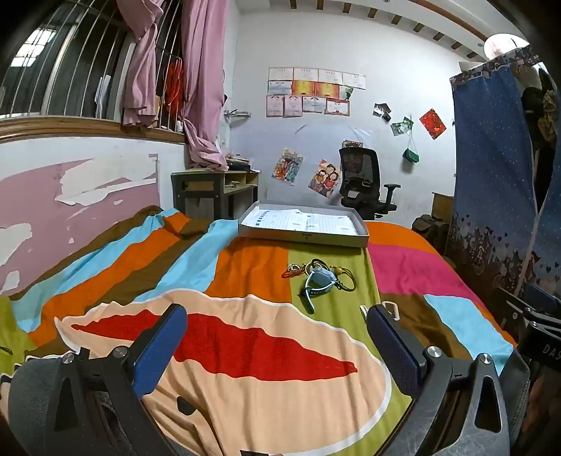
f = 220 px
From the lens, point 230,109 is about 2.1m away.
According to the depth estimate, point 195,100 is 1.3m from the camera.
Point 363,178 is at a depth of 1.8m.
